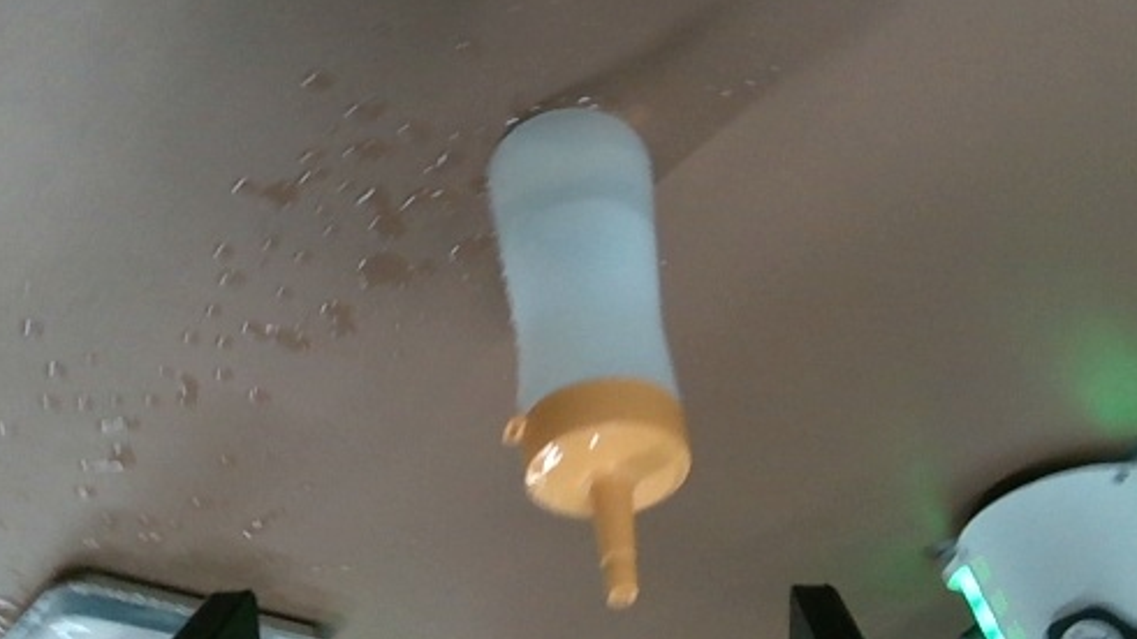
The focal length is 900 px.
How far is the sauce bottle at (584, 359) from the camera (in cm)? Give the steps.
Actual size ≈ 5.3 cm
Opposite edges: (517, 369), (668, 348)
Size in the image = √((668 − 517)² + (369 − 348)²) = 152 px
Distance = focal length × actual size ÷ size in the image = 900 × 5.3 ÷ 152 = 31.4 cm
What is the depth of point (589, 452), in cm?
27.8
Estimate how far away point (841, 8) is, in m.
0.35
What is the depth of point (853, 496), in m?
0.62
